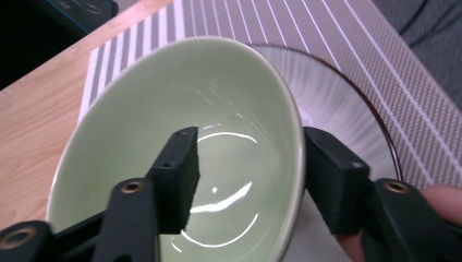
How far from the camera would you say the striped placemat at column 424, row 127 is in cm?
roughly 12.3 cm
